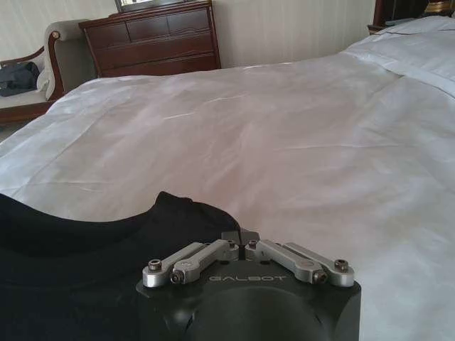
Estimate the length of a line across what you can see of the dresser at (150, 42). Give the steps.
True span ≈ 113.3 cm
Edges: (91, 51), (215, 33)
Span in pixels = √((215 − 91)² + (51 − 33)²) = 125 px
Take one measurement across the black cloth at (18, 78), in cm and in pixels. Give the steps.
True span ≈ 28.1 cm
Edges: (16, 63), (21, 92)
Span in pixels = √((21 − 16)² + (92 − 63)²) = 29 px
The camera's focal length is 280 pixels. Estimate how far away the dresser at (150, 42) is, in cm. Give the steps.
Depth = focal length × true span ÷ span in pixels = 280 × 113.3 ÷ 125 = 253.8 cm
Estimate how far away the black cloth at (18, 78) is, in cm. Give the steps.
Depth = focal length × true span ÷ span in pixels = 280 × 28.1 ÷ 29 = 271.3 cm
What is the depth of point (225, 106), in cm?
70.9
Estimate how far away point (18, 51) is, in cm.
295.8
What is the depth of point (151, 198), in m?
0.41
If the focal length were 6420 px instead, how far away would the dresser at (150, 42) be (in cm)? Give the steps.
Depth = focal length × true span ÷ span in pixels = 6420 × 113.3 ÷ 125 = 5819.1 cm
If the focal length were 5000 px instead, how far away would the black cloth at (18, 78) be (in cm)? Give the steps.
Depth = focal length × true span ÷ span in pixels = 5000 × 28.1 ÷ 29 = 4844.8 cm
